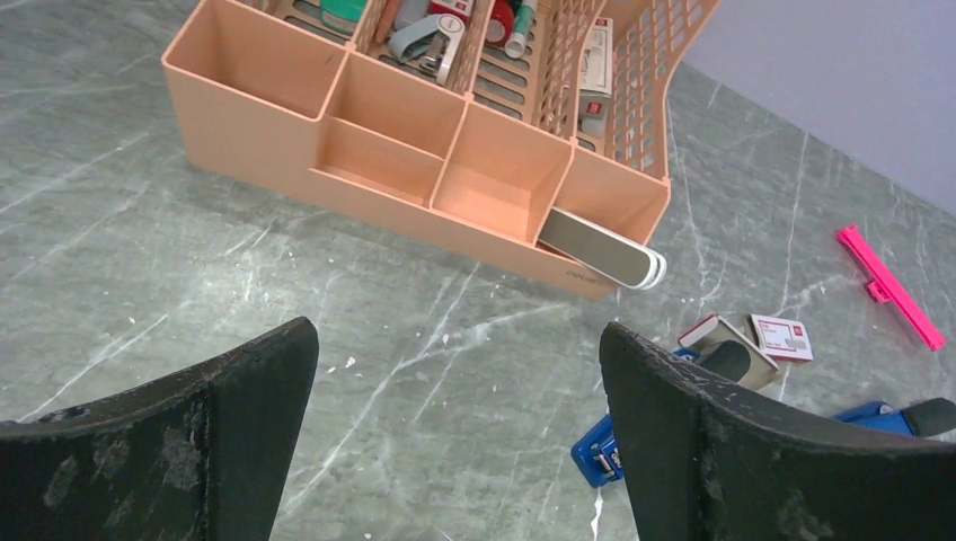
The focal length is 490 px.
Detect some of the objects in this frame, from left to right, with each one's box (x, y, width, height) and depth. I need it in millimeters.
- peach plastic organizer: [162, 0, 557, 299], 329 mm
- red tape roll: [486, 0, 29, 46], 449 mm
- green tube: [504, 0, 34, 60], 466 mm
- blue stapler: [570, 349, 129, 139], 333 mm
- small matchbox: [750, 314, 63, 49], 454 mm
- blue stapler: [833, 398, 123, 39], 418 mm
- pink plastic strip: [835, 224, 111, 127], 547 mm

